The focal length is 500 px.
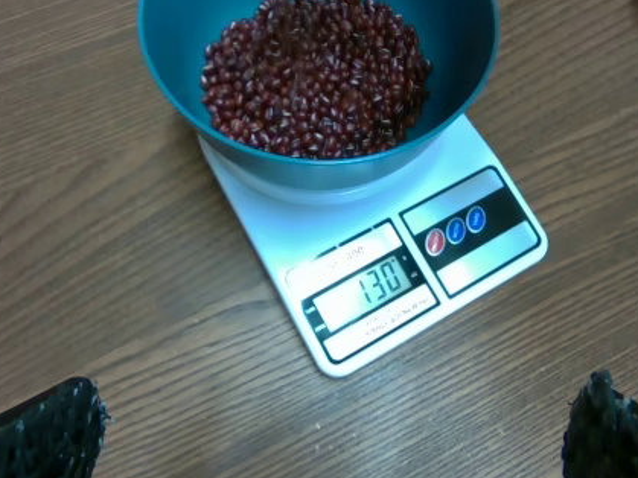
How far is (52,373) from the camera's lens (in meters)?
0.268

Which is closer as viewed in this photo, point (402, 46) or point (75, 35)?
point (402, 46)

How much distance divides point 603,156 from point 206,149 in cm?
25.6

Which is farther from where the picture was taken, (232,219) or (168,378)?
(232,219)

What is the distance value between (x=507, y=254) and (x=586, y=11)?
0.730ft

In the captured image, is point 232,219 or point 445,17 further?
point 232,219

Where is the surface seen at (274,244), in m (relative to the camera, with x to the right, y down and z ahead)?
(-0.023, 0.003, 0.271)

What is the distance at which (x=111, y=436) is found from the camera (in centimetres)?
25.8

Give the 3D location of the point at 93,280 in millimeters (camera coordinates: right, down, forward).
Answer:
(-127, 24, 286)

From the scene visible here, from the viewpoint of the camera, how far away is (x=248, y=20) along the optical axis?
0.286m

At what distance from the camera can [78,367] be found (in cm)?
26.9

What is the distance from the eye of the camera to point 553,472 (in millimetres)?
251

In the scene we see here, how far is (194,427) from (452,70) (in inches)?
9.10

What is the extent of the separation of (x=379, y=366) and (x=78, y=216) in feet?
0.645

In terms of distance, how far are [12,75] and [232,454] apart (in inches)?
11.09

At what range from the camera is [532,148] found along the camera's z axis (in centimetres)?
31.8

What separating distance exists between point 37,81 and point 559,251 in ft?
1.160

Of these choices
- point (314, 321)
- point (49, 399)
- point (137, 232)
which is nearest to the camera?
point (49, 399)

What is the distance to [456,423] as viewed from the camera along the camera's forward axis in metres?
0.259

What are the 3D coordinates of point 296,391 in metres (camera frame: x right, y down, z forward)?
(-0.012, 0.081, 0.265)

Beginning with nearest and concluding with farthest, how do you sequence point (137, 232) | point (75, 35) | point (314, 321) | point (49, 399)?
point (49, 399) → point (314, 321) → point (137, 232) → point (75, 35)

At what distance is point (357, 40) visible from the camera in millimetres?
278

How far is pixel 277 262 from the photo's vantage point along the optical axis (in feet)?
0.880
